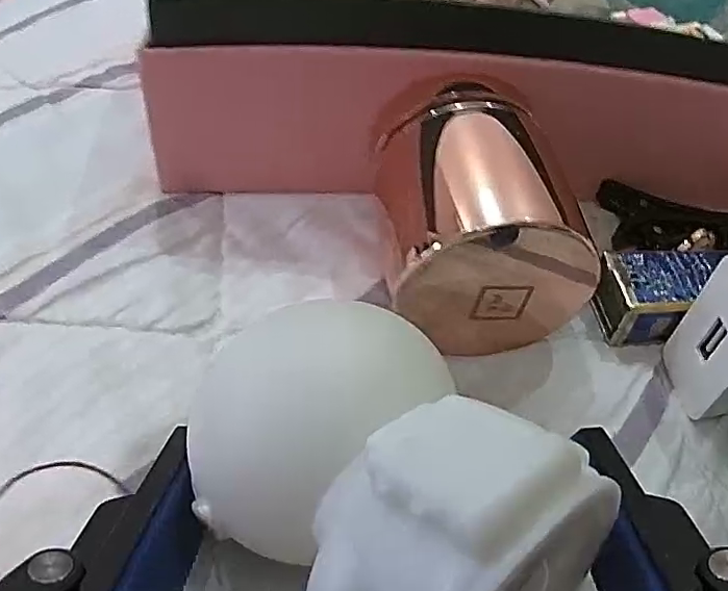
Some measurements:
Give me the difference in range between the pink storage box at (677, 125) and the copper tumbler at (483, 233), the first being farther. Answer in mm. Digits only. 43
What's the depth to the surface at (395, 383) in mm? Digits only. 92
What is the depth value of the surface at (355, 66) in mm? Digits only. 145
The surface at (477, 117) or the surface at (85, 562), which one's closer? surface at (85, 562)
